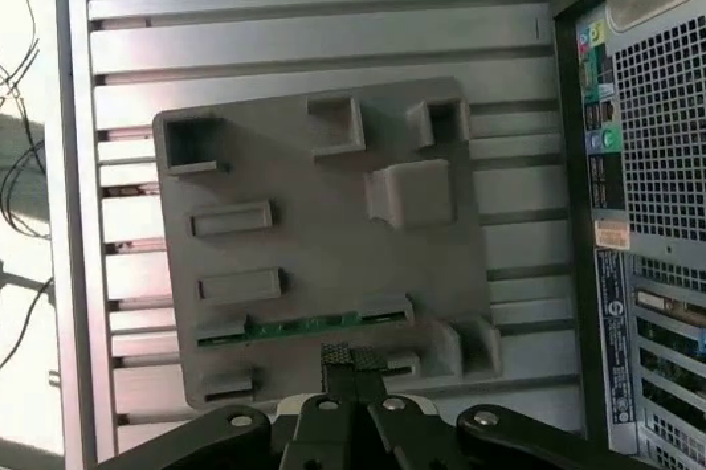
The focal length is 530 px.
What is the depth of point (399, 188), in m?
0.23
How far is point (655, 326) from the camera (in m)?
0.32
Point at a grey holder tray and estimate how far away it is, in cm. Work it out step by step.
Pixel: (322, 225)
Edge pixels: (170, 265), (479, 227)
Apparent size = √((479 - 170)² + (265 - 227)²) = 311 px
Actual size ≈ 21.5 cm
Depth = focal length · actual size / apparent size = 530 · 21.5 / 311 = 36.6 cm
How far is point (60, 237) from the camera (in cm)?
36.4
